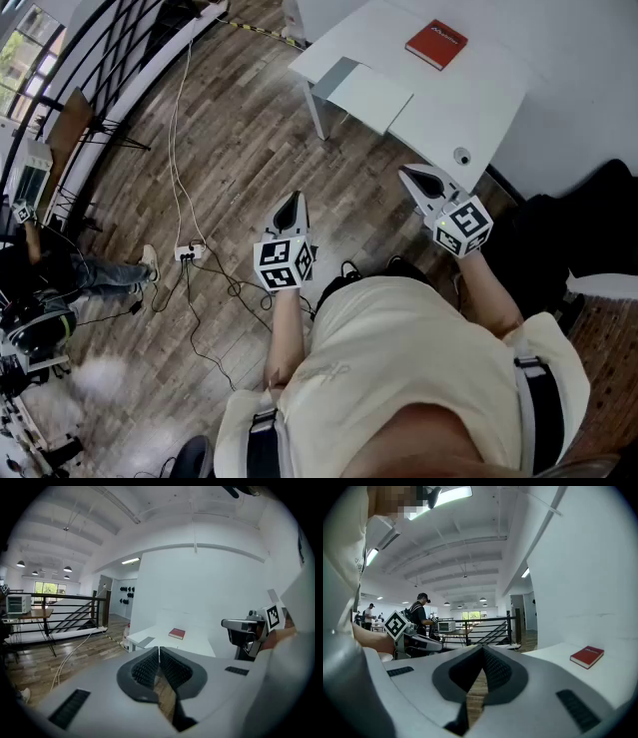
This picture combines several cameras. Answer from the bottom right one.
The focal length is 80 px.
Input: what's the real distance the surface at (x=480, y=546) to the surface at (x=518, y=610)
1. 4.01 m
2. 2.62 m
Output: 2
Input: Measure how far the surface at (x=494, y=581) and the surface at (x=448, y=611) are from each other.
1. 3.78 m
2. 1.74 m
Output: 1
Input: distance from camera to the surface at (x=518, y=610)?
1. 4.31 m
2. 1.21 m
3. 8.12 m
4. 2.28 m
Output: 4
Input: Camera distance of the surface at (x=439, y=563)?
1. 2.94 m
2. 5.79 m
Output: 1
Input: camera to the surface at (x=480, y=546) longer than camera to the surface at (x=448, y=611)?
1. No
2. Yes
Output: 1
